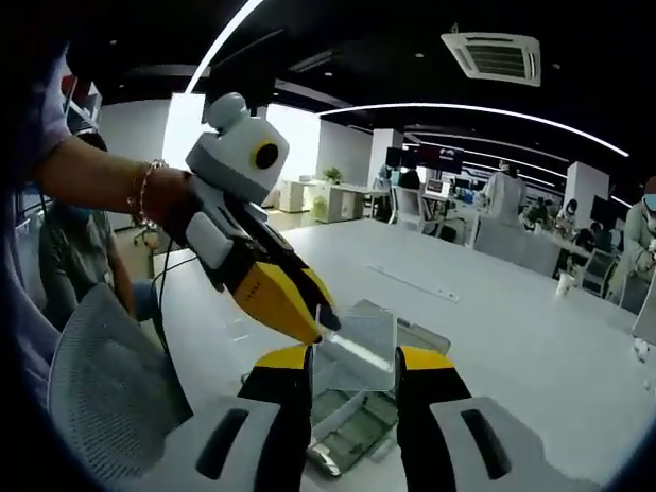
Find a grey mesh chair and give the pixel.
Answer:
[101,382]

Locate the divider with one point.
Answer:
(356, 350)

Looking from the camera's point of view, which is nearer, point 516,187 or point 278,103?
point 516,187

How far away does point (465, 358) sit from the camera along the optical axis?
0.307m

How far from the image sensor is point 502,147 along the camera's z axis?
401.8 centimetres

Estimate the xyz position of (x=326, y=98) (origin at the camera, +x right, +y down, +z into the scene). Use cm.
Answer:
(-9.2, -318.0, 405.9)

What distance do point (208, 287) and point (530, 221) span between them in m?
3.464

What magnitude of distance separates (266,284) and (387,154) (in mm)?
4554

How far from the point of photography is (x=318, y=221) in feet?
14.638

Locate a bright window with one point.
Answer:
(297,143)

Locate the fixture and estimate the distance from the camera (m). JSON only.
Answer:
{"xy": [350, 429], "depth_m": 0.200}

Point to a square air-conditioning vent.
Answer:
(492,58)

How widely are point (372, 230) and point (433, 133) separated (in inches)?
214.15

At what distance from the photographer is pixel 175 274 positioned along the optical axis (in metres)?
0.516

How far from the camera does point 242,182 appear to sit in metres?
0.162

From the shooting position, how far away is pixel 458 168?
245.2 cm

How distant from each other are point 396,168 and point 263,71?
3.843 metres

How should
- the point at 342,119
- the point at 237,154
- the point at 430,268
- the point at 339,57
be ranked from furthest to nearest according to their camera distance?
the point at 342,119 > the point at 339,57 > the point at 430,268 > the point at 237,154

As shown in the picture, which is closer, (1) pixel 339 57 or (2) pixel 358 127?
(1) pixel 339 57

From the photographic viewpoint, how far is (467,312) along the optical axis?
452 mm

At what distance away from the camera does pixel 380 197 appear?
439.0cm

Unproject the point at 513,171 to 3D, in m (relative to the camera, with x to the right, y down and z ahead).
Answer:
(1.842, -0.767, 1.584)
